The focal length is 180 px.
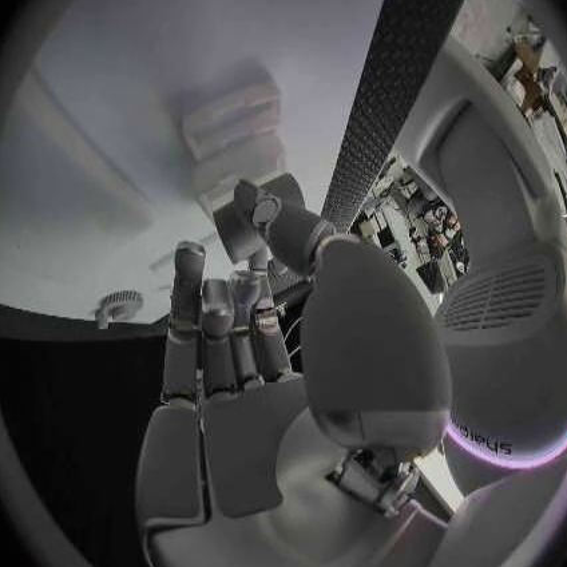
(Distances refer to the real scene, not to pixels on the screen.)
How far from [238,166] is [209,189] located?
28 millimetres

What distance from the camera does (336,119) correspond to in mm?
117

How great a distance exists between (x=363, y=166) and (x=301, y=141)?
0.385 ft

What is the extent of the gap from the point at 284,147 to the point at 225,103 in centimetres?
6.0

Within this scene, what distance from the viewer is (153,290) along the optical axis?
8.78 inches

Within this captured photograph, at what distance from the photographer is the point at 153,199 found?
0.108 meters

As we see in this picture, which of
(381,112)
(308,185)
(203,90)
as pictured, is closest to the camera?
(203,90)

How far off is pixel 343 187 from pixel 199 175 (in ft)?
0.620

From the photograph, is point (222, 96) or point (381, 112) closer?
point (222, 96)

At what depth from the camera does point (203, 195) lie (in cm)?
13.2

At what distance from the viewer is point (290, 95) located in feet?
0.291

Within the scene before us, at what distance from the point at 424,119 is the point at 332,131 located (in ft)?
0.691

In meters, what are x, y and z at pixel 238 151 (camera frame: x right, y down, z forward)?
(-0.032, -0.072, 0.109)

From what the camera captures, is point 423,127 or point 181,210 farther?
point 423,127

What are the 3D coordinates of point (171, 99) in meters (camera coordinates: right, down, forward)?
(-0.058, -0.073, 0.062)

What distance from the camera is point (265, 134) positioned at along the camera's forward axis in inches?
4.13

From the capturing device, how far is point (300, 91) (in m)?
0.088

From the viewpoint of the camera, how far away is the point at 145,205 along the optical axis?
10.8 cm

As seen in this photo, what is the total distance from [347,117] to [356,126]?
2.5cm

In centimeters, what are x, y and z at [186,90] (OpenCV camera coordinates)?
(-5.0, -7.7, 6.2)

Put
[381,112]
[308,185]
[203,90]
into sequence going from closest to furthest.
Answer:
[203,90]
[381,112]
[308,185]

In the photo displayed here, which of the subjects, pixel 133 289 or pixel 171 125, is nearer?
pixel 171 125

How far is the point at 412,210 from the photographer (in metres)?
1.876
